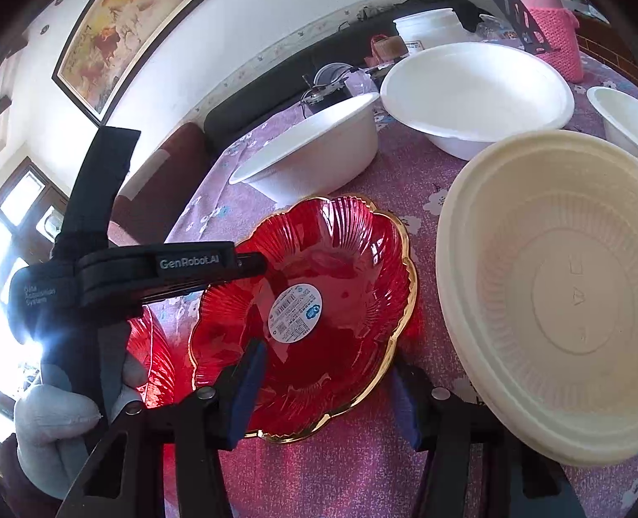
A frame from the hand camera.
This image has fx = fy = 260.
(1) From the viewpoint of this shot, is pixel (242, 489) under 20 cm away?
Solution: Yes
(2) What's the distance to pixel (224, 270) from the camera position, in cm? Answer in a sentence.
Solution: In camera coordinates, pixel (224, 270) has a depth of 12.3 cm.
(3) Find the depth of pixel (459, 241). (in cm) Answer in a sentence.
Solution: Pixel (459, 241) has a depth from the camera of 8.6 cm.
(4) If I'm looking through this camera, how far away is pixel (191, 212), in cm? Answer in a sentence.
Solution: Pixel (191, 212) has a depth from the camera of 43.5 cm.
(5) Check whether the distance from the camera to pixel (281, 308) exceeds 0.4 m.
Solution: No
